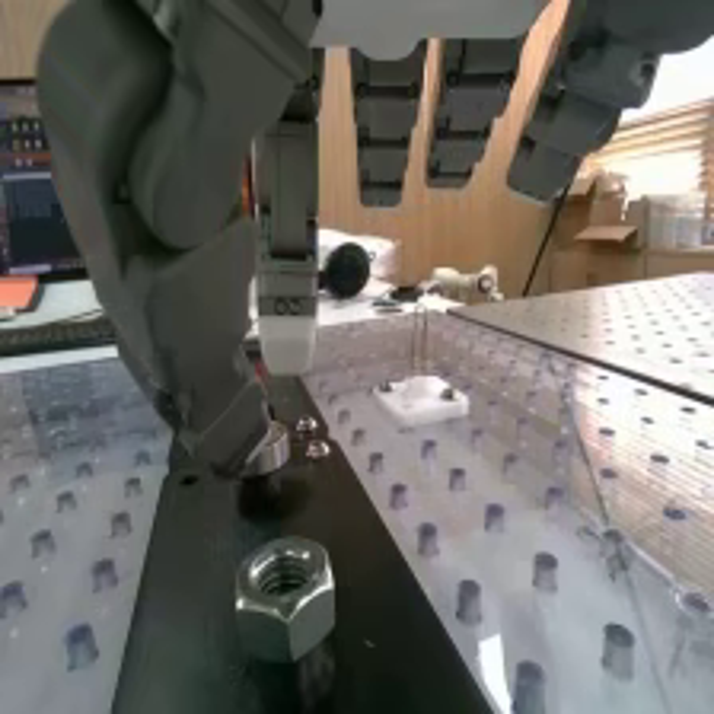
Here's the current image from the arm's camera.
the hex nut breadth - 18 millimetres
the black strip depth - 109 millimetres
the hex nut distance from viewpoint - 79 millimetres
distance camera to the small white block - 220 millimetres
